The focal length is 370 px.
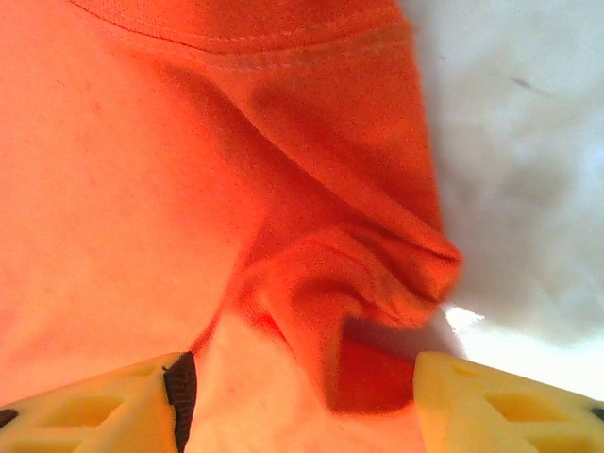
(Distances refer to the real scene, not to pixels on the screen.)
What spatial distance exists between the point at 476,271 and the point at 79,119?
14.9 cm

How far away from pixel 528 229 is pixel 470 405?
0.046m

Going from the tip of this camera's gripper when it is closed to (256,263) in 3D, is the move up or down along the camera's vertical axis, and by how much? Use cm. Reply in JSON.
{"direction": "up", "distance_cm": 2.4}

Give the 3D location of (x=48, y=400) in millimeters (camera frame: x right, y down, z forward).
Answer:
(-46, 31, 67)

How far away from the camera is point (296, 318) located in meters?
0.104

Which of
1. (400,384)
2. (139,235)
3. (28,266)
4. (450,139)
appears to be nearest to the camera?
(450,139)

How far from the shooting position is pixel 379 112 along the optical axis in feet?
0.305

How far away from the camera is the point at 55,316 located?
0.205 metres

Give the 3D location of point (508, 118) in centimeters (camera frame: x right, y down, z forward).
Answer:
(4.6, -2.5, 8.2)

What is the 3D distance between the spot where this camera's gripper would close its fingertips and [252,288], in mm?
35

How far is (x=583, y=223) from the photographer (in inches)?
3.26

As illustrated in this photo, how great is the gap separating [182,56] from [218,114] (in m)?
0.019

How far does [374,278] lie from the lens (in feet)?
0.329

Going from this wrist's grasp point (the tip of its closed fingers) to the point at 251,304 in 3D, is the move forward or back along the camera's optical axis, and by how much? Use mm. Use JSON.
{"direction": "forward", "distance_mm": 27}

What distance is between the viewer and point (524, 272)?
92mm

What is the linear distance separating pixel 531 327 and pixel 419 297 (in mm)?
30

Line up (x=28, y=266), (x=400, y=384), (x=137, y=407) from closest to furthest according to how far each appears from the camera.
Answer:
(x=137, y=407)
(x=400, y=384)
(x=28, y=266)

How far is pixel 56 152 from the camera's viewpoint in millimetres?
155

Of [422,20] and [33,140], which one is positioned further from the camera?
[33,140]

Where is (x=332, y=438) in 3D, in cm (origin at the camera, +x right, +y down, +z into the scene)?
(1.2, 8.0, 14.2)

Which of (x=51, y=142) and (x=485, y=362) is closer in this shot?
(x=485, y=362)

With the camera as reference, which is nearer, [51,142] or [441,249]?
[441,249]

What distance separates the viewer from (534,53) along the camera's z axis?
2.97 inches

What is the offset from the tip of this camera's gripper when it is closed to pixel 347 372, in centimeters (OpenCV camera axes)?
(1.3, 0.8, 1.9)

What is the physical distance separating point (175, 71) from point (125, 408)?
0.304 feet

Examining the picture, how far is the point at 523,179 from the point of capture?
0.279 ft

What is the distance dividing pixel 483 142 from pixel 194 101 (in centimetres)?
8.3
